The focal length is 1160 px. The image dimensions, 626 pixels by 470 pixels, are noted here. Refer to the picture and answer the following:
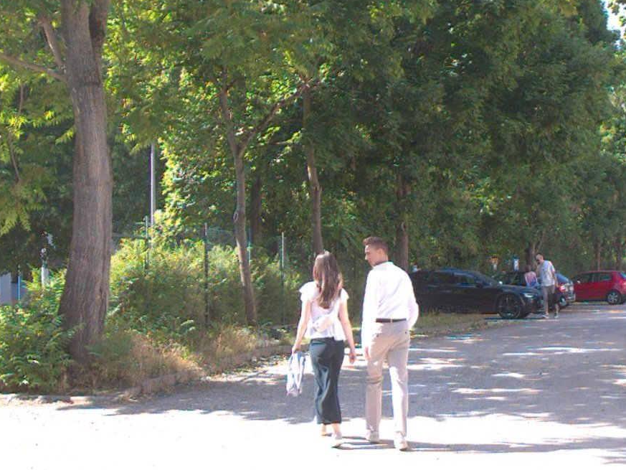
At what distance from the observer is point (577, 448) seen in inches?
386

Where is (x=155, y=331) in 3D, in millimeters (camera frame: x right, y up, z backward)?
(-2079, -1219, -15419)

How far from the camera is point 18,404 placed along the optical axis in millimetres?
13198

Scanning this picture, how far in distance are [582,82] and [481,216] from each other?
57.9ft

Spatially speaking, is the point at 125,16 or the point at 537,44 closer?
the point at 125,16

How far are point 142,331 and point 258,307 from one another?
6415 millimetres

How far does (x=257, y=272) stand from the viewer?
2321 cm

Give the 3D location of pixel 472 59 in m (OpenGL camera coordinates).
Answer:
(3.50, 3.65, -25.37)

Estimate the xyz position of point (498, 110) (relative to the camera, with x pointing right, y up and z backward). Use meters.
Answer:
(4.31, 2.76, -26.91)

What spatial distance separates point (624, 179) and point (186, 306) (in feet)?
152

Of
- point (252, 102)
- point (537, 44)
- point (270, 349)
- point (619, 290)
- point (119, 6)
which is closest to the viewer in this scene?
point (119, 6)

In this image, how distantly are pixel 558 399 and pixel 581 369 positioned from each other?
328cm

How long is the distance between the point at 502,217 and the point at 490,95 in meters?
17.3

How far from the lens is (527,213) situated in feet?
167

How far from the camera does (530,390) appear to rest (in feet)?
45.9

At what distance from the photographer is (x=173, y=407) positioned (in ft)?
42.8

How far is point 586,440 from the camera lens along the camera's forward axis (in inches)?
403

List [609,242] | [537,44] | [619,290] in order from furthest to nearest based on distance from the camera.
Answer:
[609,242] → [619,290] → [537,44]

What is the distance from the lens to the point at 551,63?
1116 inches

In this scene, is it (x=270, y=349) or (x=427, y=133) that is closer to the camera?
(x=270, y=349)

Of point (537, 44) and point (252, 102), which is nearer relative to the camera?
point (252, 102)

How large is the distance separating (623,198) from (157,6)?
156 feet

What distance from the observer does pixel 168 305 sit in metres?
17.8
